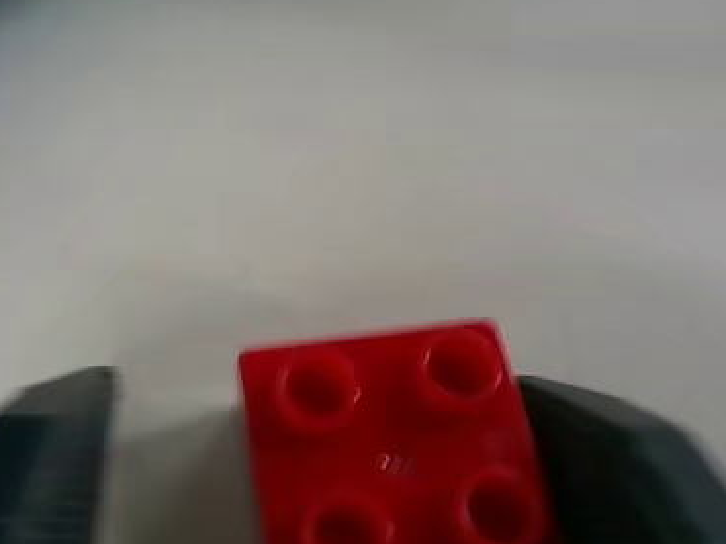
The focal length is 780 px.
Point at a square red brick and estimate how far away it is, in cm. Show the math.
Position in the image: (396, 472)
Opposite edges: (255, 495), (536, 451)
Apparent size = sqrt((536 - 255)**2 + (495 - 451)**2) = 284 px
Physical size ~ 3.2 cm
Distance = focal length * physical size / apparent size = 780 * 3.2 / 284 = 8.8 cm
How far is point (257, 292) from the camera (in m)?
0.12
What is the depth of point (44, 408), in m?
0.08
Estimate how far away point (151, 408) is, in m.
0.11
